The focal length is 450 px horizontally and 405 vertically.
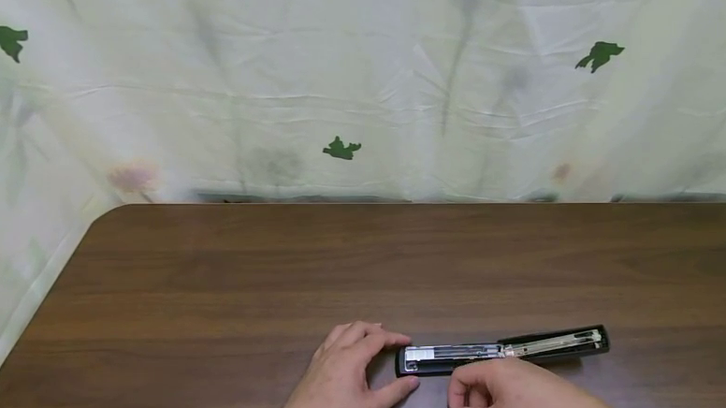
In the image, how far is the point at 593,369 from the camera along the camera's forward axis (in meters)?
0.465

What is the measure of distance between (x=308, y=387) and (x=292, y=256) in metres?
0.210

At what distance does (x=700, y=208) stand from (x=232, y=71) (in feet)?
2.219

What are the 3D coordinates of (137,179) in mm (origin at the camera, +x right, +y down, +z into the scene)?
(-292, -37, 664)

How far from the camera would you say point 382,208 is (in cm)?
64.2

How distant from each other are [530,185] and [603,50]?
0.744ft

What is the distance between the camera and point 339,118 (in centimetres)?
56.7

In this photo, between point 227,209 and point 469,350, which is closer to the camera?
point 469,350

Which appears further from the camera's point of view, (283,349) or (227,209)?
(227,209)

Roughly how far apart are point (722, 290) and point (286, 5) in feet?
2.076

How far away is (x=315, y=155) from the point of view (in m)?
0.627

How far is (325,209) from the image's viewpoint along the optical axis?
65.7 cm

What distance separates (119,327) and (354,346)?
28.0 cm

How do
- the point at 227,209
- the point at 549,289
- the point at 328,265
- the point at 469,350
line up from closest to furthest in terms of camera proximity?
the point at 469,350
the point at 549,289
the point at 328,265
the point at 227,209

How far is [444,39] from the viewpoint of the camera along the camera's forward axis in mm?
471

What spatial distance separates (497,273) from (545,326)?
0.091 metres

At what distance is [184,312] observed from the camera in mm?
570

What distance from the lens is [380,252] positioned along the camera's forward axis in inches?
23.42

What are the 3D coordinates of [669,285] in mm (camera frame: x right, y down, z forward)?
(391, 118, 518)

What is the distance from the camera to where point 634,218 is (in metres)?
0.595

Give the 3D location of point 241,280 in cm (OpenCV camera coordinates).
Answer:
(-14.4, 10.4, 59.1)

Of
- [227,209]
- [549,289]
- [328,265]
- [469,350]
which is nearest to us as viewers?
[469,350]
